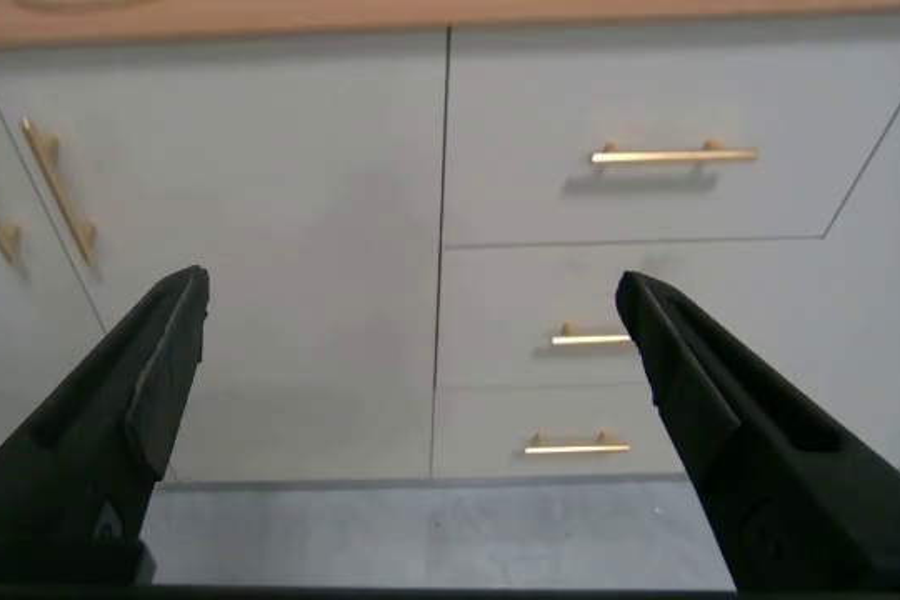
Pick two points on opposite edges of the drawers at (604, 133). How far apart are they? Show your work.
True size ≈ 36.4 cm
Edge pixels: (448, 137), (886, 127)
Size in pixels = √((886 - 448)² + (137 - 127)²) = 438 px
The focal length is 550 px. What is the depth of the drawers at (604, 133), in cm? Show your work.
Depth = focal length × true size / size in pixels = 550 × 36.4 / 438 = 45.7 cm
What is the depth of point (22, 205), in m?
0.494
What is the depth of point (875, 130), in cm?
45.1
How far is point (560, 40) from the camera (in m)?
0.401
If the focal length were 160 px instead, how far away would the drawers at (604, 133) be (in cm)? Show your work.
Depth = focal length × true size / size in pixels = 160 × 36.4 / 438 = 13.3 cm
